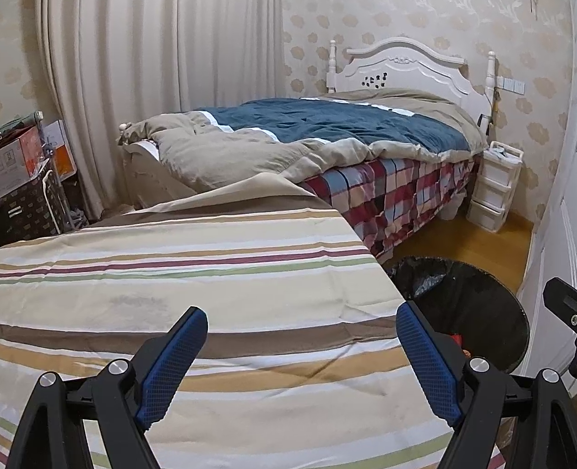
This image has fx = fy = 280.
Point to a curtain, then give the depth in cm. (151, 54), 150 cm
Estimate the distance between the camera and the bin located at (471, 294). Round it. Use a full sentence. From the look of it, the bin located at (471, 294) is 43 cm from the camera.
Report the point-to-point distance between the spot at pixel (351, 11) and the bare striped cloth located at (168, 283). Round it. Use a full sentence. distance from the spot at pixel (351, 11) to the bare striped cloth located at (168, 283) is roughly 281 cm
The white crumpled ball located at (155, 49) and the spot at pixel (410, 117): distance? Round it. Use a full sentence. I don't see any white crumpled ball in this image.
